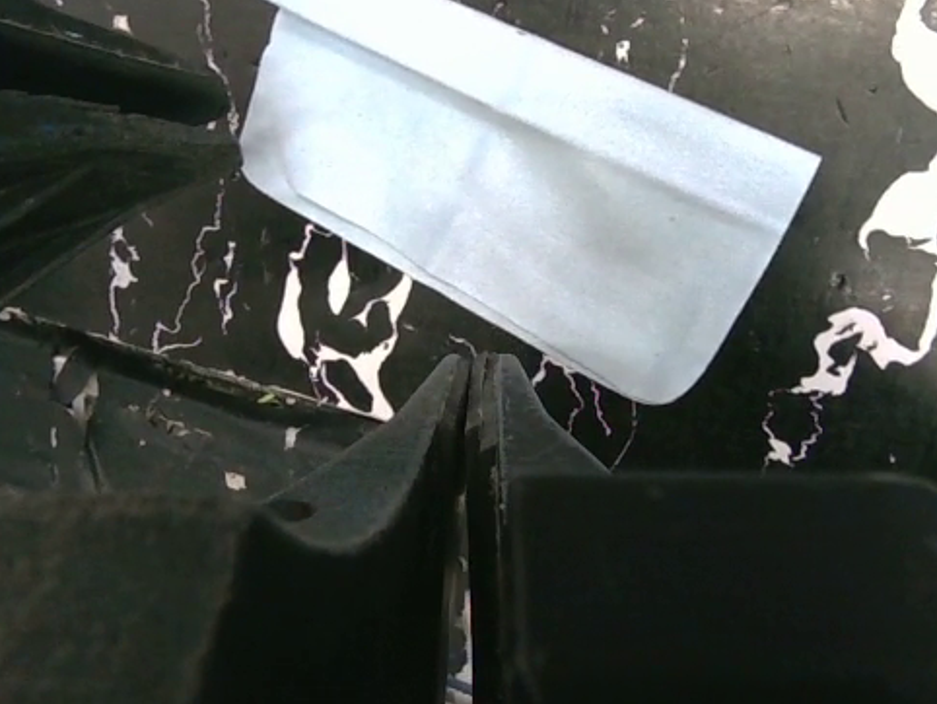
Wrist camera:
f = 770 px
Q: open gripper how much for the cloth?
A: 0.066 m
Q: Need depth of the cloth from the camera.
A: 0.176 m
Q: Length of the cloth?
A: 0.137 m
